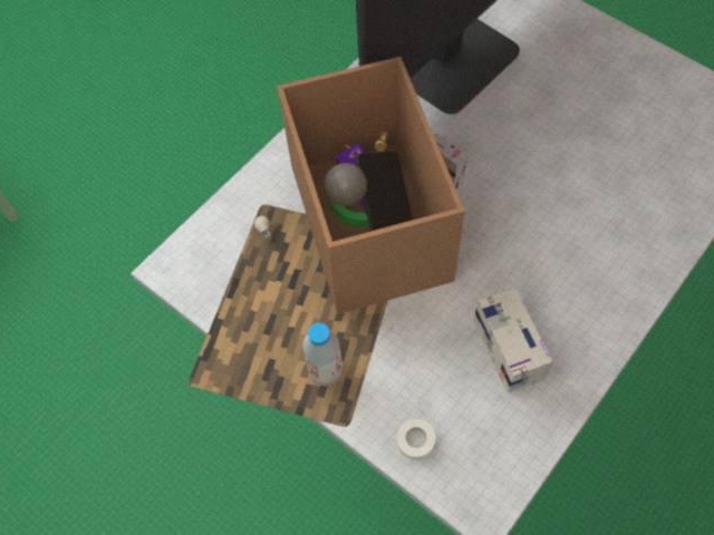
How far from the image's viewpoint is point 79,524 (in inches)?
78.62

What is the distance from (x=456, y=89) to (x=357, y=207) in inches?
12.32

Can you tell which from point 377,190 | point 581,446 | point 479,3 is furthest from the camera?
point 581,446

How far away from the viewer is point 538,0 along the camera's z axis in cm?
166.2

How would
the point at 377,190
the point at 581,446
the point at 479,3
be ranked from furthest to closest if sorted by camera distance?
the point at 581,446 → the point at 479,3 → the point at 377,190

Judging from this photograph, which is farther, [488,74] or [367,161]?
[488,74]

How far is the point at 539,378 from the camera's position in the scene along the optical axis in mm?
1268

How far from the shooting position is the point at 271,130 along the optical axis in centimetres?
252.1

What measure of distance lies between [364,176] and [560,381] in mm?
441

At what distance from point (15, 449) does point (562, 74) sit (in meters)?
1.56

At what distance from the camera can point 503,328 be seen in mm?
1247

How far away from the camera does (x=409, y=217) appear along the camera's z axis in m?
1.34

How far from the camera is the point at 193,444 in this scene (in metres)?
2.08

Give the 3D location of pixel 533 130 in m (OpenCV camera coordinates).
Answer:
(0.322, -0.249, 1.511)

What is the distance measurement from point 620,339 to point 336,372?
456 millimetres

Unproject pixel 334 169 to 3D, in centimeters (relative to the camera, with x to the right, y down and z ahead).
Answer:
(-3.5, -15.0, 128.6)

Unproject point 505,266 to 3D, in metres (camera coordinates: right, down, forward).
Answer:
(0.248, -0.001, 1.382)

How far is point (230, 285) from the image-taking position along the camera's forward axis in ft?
4.54

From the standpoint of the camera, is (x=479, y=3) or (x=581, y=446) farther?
(x=581, y=446)

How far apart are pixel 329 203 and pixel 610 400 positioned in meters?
1.04

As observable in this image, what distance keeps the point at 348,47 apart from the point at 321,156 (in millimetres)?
1299

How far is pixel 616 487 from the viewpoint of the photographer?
1985 mm
